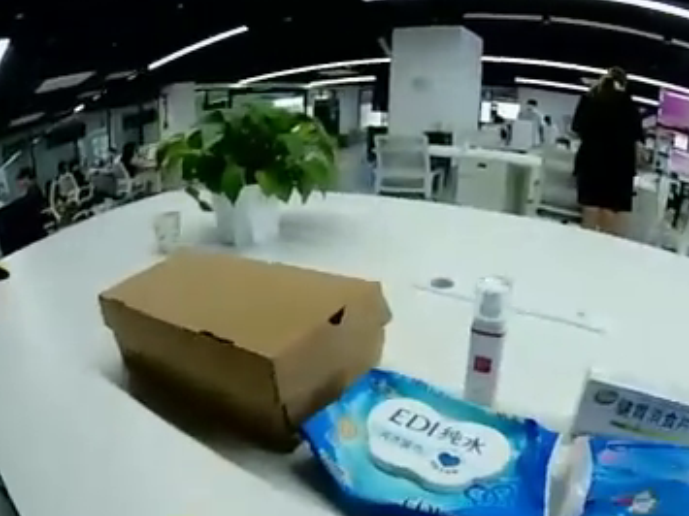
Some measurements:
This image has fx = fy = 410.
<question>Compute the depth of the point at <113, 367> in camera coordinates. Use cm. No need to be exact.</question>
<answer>About 44 centimeters.</answer>
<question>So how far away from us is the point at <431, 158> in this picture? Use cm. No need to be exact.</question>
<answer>Close to 355 centimeters.</answer>
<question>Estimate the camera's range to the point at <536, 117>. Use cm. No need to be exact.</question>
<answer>514 centimeters, roughly.</answer>
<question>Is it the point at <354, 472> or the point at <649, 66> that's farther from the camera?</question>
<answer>The point at <649, 66> sits farther back.</answer>
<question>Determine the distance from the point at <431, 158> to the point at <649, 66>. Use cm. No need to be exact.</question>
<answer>~422 centimeters</answer>
